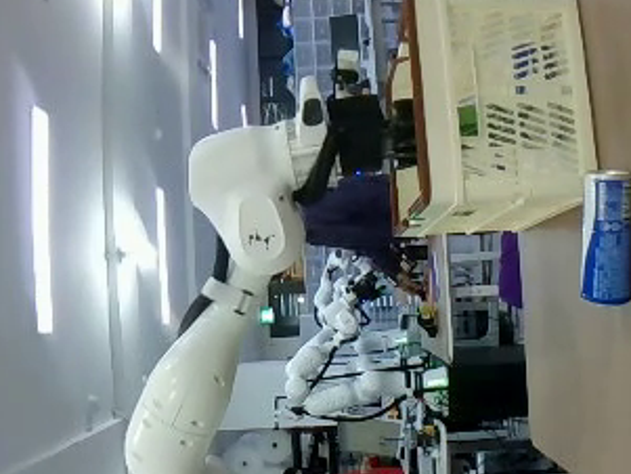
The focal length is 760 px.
distance camera to the spot at pixel [422, 407]: 3.04m
distance camera to the spot at pixel [539, 309]: 1.10m
camera-to-spot at pixel [99, 13] distance: 4.21m
the spot at pixel [80, 210]/the spot at pixel [13, 342] closer to camera: the spot at pixel [13, 342]
